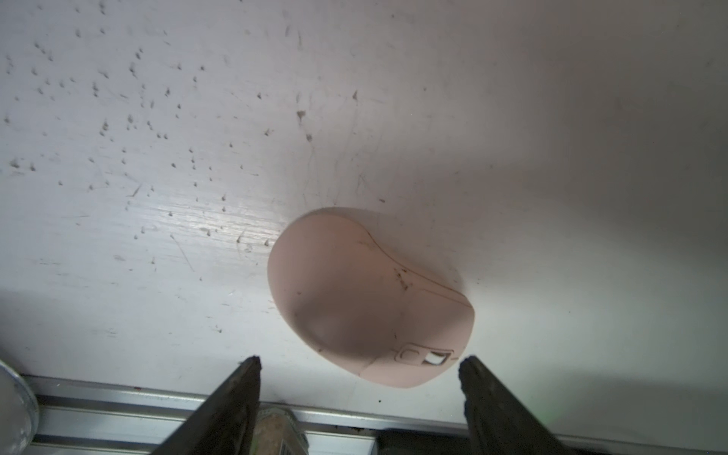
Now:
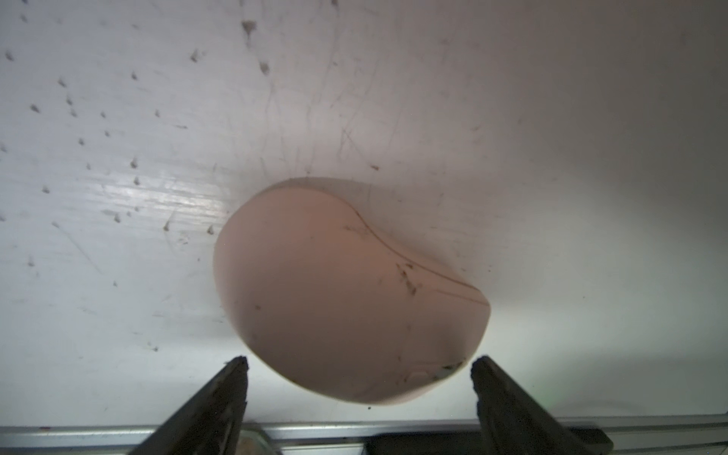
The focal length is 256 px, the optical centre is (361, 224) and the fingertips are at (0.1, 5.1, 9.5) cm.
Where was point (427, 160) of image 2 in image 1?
[420, 195]
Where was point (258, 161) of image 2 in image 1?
[301, 196]
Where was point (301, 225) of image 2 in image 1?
[329, 241]
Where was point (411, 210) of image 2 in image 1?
[410, 232]
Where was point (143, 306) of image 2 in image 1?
[216, 297]
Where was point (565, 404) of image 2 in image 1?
[567, 421]
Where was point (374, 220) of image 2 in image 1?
[382, 238]
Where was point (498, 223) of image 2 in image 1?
[482, 243]
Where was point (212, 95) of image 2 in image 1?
[275, 155]
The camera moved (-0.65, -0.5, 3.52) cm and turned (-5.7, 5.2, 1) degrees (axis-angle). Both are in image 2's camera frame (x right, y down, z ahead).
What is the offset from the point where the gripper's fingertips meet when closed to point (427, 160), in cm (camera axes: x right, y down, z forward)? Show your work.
Same point in image 1: (420, 195)
Lens distortion: small
Without the rotation = (420, 195) rotated by (5.7, -5.2, -1) degrees = (396, 169)
Parallax in x = 396 - 427 = -31 px
Pixels from centre = 396 - 361 = 35 px
Depth = (focal length * move right - pixels from centre * move ahead) / parallax = (256 * (-0.65) - 35 * 3.52) / (-31) = (-166.4 - 123.2) / (-31) = -289.6 / (-31) = 9.3 cm
Right of the camera = (x - centre x) * depth / focal length = (427 - 361) * 9.3 / 256 = 2.4 cm
Down from the camera = (y - centre y) * depth / focal length = (160 - 224) * 9.3 / 256 = -2.3 cm
Offset = (right, down, depth) - fingertips = (2.4, -2.3, 9.3) - (0.1, 5.1, 9.5) = (2.3, -7.4, -0.2) cm
Between the fingers? no
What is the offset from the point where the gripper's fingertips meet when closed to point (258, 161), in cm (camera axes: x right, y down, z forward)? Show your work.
Same point in image 1: (301, 196)
Lens distortion: small
Without the rotation = (301, 196) rotated by (5.7, -5.2, -1) degrees = (274, 170)
Parallax in x = 274 - 258 = 16 px
Pixels from centre = 274 - 361 = -87 px
Depth = (focal length * move right - pixels from centre * move ahead) / parallax = (256 * (-0.65) - (-87) * 3.52) / 16 = (-166.4 - (-306.24)) / 16 = 139.84 / 16 = 8.7 cm
Right of the camera: about -3.6 cm
Down from the camera: about -2.0 cm
Offset = (right, down, depth) - fingertips = (-3.6, -2.0, 8.7) - (0.1, 5.1, 9.5) = (-3.7, -7.1, -0.8) cm
Between the fingers? no
